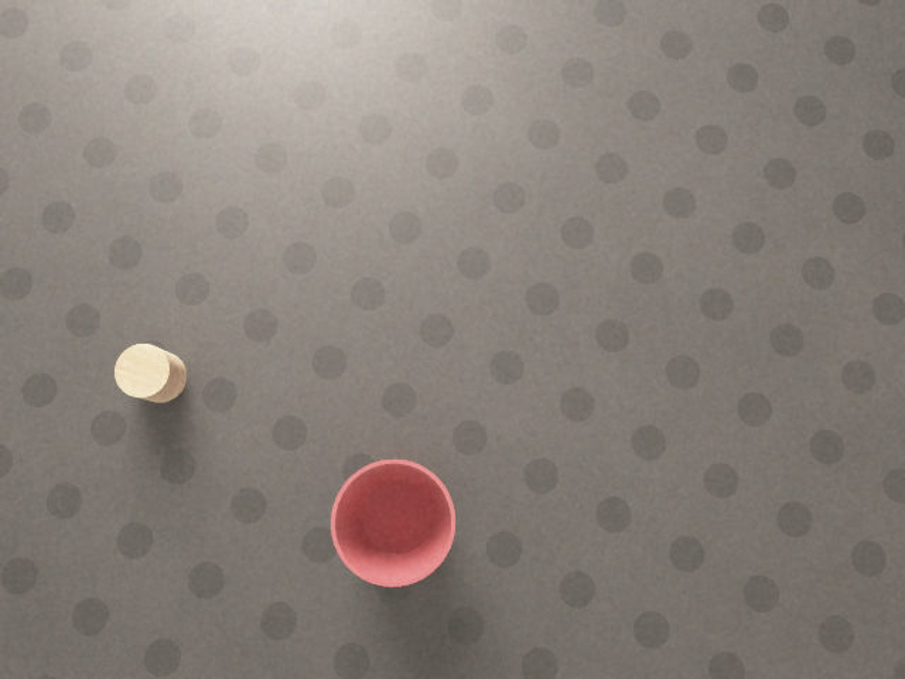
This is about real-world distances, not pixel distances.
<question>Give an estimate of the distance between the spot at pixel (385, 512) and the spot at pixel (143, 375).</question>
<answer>0.127m</answer>
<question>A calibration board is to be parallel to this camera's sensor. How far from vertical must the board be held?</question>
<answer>81°</answer>
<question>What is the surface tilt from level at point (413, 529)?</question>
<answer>0°</answer>
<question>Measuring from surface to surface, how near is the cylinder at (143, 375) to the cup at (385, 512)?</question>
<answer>0.096m</answer>
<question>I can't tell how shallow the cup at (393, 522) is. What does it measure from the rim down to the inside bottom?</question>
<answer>0.042m</answer>
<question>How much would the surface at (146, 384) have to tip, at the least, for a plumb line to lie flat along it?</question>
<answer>90°</answer>
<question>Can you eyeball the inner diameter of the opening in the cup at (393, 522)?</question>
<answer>0.049m</answer>
